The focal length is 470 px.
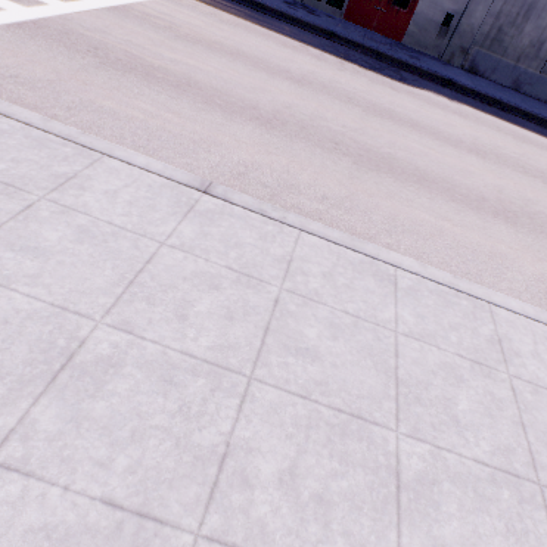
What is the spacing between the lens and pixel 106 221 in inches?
187

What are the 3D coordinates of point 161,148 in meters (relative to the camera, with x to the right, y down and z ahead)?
(-1.61, -1.81, 6.94)

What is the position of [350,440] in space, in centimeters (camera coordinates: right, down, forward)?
(59, 126, 352)

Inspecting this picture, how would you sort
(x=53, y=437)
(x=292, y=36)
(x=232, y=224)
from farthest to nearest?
(x=292, y=36)
(x=232, y=224)
(x=53, y=437)

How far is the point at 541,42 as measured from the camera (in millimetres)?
21145

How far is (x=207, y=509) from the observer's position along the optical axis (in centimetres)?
282

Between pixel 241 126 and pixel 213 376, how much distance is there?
6029 millimetres

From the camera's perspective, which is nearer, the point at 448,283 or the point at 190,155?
the point at 448,283

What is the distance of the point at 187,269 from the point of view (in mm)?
4539

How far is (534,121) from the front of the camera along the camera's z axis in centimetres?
1835

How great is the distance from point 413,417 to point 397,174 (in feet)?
20.3

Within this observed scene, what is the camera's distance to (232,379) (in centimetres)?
365

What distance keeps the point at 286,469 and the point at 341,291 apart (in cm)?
225

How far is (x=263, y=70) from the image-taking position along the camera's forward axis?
39.4 ft

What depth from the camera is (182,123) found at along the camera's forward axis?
7.87m

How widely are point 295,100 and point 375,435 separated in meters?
8.85

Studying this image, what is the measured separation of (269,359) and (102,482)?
5.22 ft

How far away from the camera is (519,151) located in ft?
45.6

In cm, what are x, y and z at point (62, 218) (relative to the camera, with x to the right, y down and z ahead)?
(-199, -51, 457)

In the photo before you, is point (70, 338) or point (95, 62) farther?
point (95, 62)

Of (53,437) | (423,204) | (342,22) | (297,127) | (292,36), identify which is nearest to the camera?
(53,437)

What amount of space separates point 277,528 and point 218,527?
37 centimetres

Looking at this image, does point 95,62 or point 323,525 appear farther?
point 95,62
